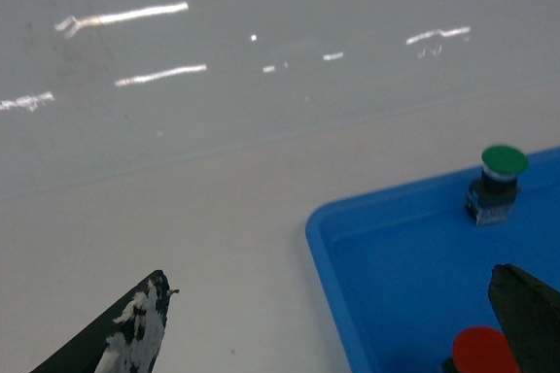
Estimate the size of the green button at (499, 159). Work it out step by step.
Physical span ≈ 3.8 cm
Edge pixels: (482, 159), (527, 159)
Apparent span = 527 − 482 = 45 px
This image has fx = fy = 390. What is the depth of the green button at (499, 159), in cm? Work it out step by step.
Distance from the camera = focal length × physical span / apparent span = 390 × 3.8 / 45 = 32.9 cm
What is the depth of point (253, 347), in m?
0.320
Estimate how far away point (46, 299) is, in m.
0.375
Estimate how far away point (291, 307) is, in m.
0.342
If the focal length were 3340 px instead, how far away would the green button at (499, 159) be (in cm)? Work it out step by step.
Distance from the camera = focal length × physical span / apparent span = 3340 × 3.8 / 45 = 282.0 cm
